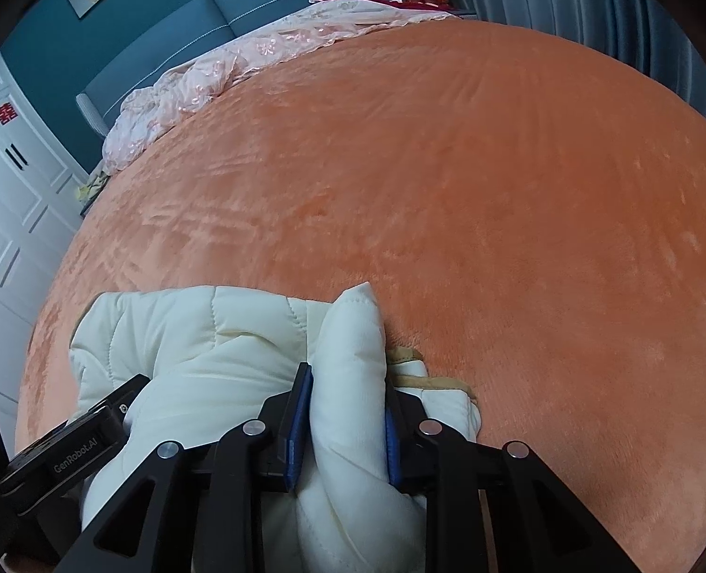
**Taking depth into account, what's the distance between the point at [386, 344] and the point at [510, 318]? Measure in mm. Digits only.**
55

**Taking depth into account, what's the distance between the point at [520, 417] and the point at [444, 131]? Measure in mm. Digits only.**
201

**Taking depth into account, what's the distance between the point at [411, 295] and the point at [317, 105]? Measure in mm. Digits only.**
292

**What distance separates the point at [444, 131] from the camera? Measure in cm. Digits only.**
19.3

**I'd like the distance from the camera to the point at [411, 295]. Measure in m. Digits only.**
0.130

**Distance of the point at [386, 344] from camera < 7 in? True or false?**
True.

